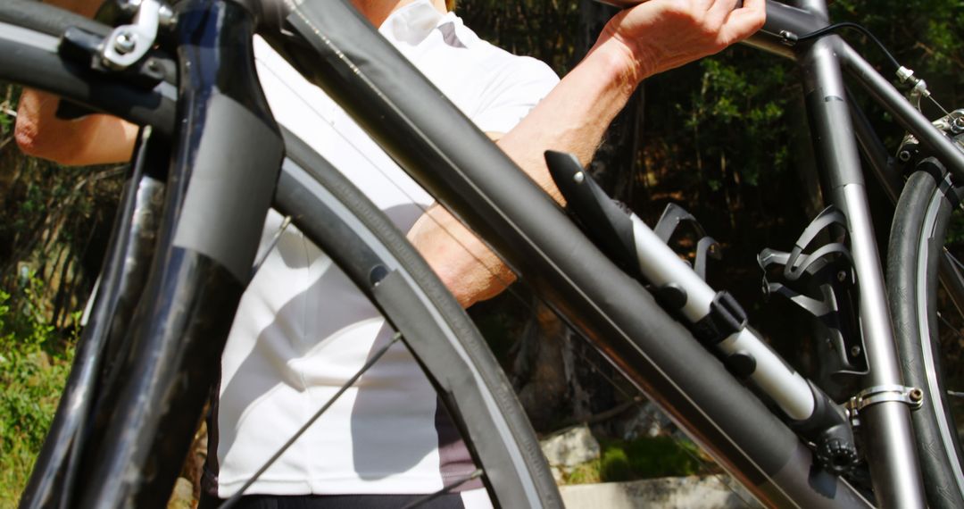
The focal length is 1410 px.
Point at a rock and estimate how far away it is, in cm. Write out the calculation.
Position in the image: (570, 447)
Opposite edges: (543, 452), (598, 443)
Span in pixels = √((598 − 543)² + (452 − 443)²) = 56 px
Actual span ≈ 8.9 cm
Distance = focal length × actual span ÷ span in pixels = 1410 × 8.9 ÷ 56 = 224.1 cm
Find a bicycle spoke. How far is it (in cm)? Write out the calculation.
Position in the image: (271, 245)
Opposite edges: (251, 278), (290, 216)
Span in pixels = √((290 − 251)² + (278 − 216)²) = 73 px
Actual span ≈ 5.5 cm
Distance = focal length × actual span ÷ span in pixels = 1410 × 5.5 ÷ 73 = 106.2 cm
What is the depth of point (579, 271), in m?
1.127
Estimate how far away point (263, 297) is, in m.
1.331
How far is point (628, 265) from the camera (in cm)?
116.4
